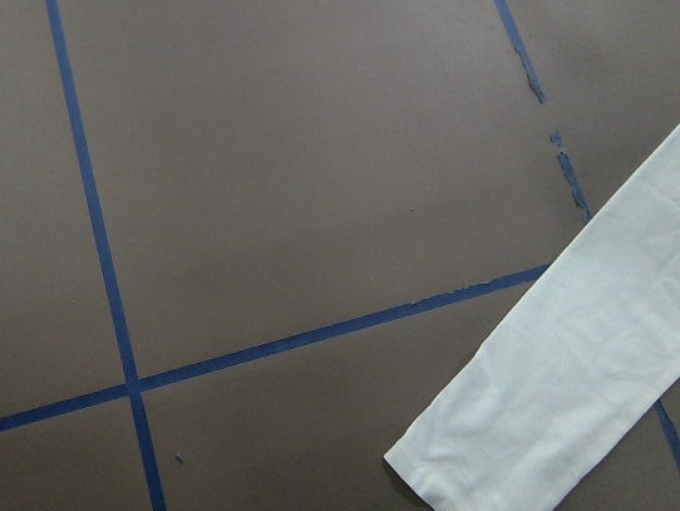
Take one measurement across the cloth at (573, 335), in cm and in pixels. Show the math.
Physical size ~ 13.0 cm
Edges: (527, 293), (651, 405)
Size in the image = sqrt((651 - 527)**2 + (405 - 293)**2) = 167 px
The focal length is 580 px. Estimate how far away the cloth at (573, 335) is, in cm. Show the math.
Depth = focal length * physical size / size in the image = 580 * 13.0 / 167 = 45.1 cm
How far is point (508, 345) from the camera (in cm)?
47.2
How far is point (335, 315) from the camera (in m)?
0.474
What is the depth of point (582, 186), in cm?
50.4
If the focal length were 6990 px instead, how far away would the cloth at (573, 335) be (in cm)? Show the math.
Depth = focal length * physical size / size in the image = 6990 * 13.0 / 167 = 544.1 cm
